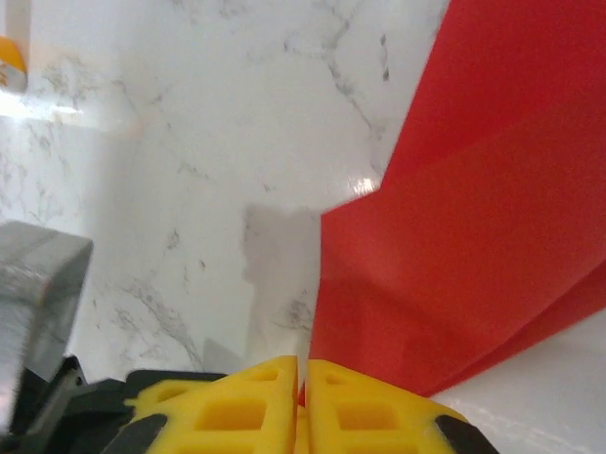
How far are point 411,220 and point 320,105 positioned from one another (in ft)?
0.170

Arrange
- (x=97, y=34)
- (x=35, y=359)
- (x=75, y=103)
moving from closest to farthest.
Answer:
1. (x=35, y=359)
2. (x=97, y=34)
3. (x=75, y=103)

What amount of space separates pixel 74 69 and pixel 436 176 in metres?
0.260

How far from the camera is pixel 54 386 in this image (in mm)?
138

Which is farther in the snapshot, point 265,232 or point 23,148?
point 23,148

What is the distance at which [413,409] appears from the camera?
65 millimetres

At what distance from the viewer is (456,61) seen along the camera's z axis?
0.311 feet

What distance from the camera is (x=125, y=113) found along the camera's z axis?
215mm

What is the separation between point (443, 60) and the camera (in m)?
0.098

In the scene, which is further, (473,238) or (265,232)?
(265,232)

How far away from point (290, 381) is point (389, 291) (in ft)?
0.145

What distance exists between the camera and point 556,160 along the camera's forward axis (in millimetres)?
77

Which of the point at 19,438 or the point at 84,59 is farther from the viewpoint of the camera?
the point at 84,59

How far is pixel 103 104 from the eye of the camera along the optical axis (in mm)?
231

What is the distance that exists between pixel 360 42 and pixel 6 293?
11.7cm

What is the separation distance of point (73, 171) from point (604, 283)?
0.299 meters

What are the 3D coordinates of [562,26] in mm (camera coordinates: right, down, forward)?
(54, -41, 79)

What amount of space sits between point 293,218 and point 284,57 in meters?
0.058

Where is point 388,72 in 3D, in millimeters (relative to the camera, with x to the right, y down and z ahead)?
(25, -45, 112)

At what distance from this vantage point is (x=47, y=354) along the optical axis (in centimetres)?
11.5

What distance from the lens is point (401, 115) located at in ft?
0.364

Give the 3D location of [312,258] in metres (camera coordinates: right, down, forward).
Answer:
(0.003, 0.011, 0.137)

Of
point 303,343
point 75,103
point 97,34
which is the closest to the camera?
point 303,343
